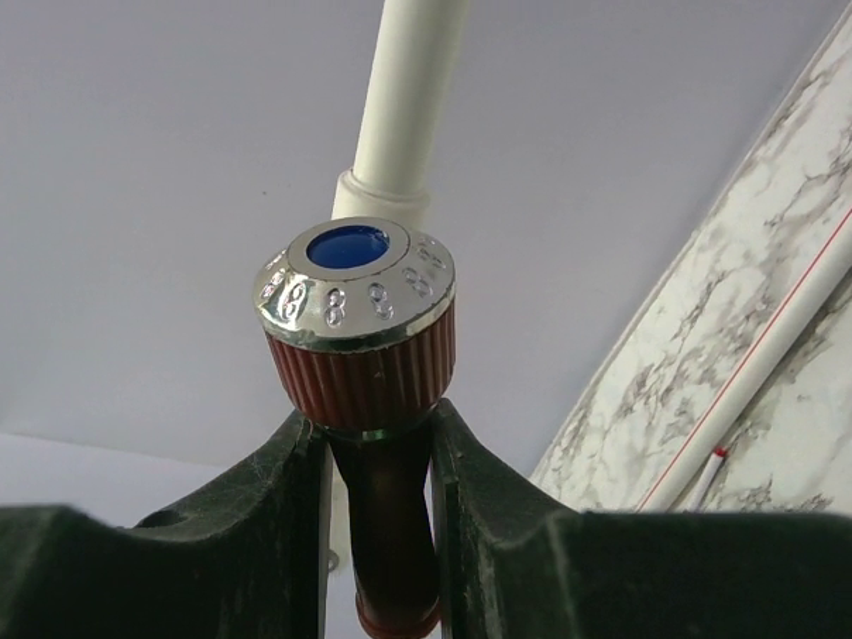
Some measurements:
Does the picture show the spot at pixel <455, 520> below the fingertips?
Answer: yes
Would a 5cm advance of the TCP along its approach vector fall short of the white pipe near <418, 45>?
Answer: yes
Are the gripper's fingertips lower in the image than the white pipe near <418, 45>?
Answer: yes
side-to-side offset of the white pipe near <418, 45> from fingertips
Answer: 10mm to the right
